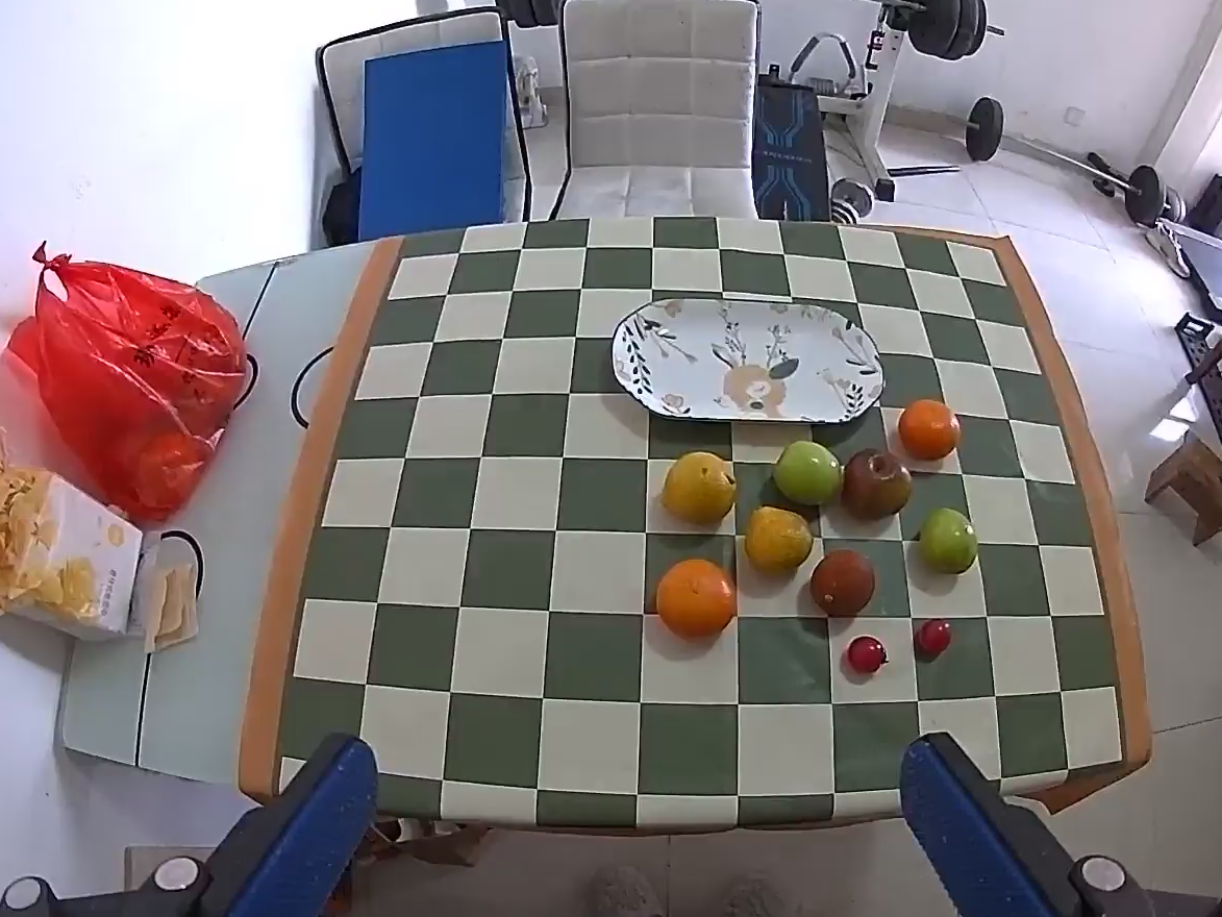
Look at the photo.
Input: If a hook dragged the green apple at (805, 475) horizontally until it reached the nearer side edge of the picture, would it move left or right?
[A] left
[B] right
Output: [B] right
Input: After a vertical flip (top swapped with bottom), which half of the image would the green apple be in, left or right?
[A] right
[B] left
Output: [A] right
